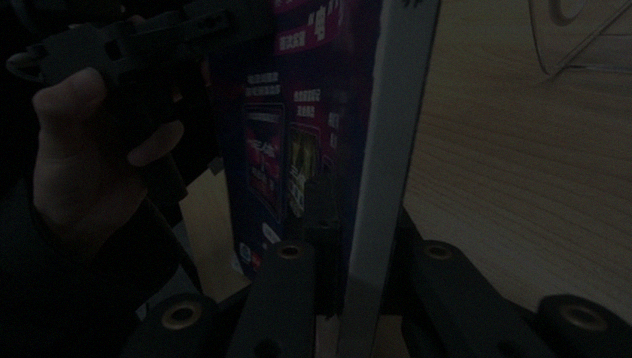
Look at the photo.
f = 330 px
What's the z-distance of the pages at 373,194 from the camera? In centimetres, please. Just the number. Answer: 6.2
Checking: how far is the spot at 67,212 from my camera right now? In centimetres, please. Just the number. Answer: 20.7
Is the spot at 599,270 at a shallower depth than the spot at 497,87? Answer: Yes
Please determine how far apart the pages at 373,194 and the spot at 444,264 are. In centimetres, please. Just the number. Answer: 2.3
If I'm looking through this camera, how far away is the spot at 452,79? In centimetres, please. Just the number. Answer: 31.6
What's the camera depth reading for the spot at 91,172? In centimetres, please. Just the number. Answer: 20.5
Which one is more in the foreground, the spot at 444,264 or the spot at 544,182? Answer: spot at 444,264
